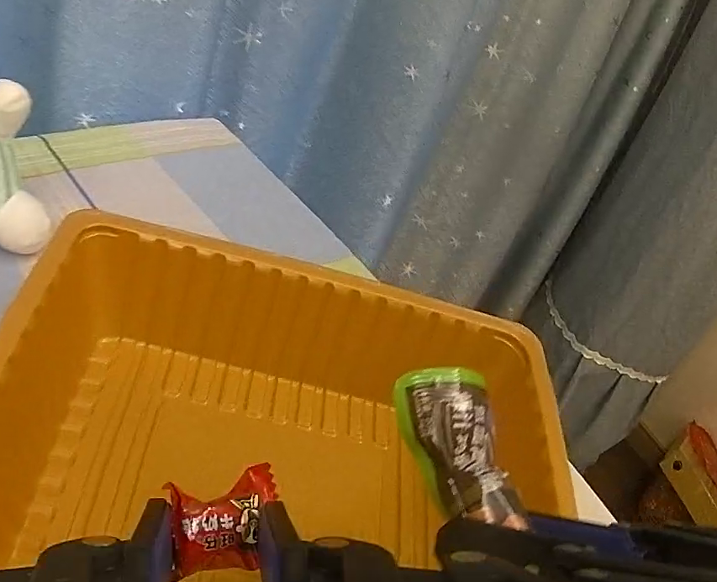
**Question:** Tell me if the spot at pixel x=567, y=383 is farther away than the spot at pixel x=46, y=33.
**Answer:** Yes

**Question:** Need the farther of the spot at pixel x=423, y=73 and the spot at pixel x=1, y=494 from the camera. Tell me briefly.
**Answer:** Farther: the spot at pixel x=423, y=73

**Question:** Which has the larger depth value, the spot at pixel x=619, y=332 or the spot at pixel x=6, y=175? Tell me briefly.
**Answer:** Farther: the spot at pixel x=619, y=332

